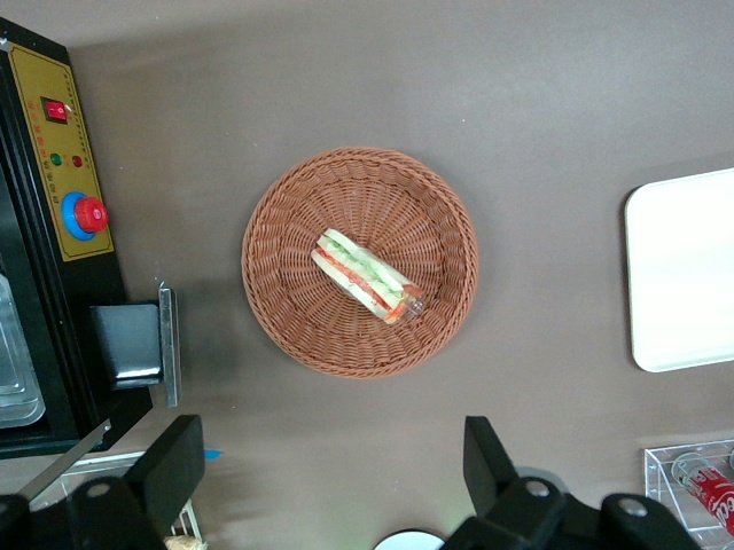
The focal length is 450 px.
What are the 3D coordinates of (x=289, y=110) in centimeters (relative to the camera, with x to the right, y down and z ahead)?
(-10.2, -21.6, 56.1)

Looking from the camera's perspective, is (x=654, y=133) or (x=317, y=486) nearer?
(x=654, y=133)

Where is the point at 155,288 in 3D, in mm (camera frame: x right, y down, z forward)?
(-300, 10, 619)

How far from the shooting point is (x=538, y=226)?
588 mm

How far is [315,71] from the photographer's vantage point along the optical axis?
0.549 m

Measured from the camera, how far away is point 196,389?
2.147 ft

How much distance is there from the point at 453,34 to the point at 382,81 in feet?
0.331

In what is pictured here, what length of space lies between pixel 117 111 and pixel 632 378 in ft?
2.593

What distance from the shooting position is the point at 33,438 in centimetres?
49.6

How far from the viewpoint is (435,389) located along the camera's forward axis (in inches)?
25.51

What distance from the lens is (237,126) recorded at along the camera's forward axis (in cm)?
56.7

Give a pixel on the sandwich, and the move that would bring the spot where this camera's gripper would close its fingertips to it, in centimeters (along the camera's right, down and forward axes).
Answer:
(365, 275), offset (0.7, -5.9, 34.5)

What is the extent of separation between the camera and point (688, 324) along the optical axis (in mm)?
613

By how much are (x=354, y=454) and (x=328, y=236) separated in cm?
34.3

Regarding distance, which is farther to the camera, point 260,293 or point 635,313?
point 635,313

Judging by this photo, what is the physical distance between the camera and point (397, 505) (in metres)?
0.697

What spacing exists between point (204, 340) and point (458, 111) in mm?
465

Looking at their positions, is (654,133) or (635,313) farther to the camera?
(635,313)
